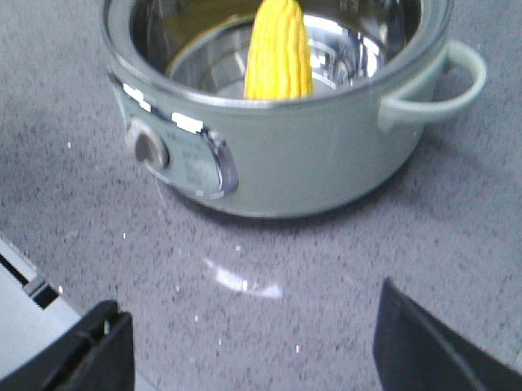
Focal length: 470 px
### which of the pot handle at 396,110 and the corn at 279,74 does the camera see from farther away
the corn

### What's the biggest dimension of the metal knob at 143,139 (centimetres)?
3.7 cm

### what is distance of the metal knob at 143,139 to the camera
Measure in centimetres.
31.0 cm

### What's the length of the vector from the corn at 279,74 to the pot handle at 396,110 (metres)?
0.099 m

